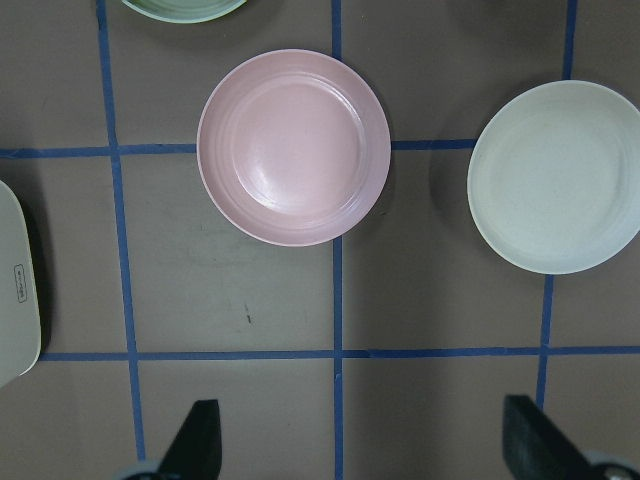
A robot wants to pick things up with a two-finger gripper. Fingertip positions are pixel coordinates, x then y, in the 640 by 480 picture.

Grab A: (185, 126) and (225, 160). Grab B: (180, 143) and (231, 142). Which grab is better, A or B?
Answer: B

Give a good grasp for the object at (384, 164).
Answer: [[261, 31], [276, 95]]

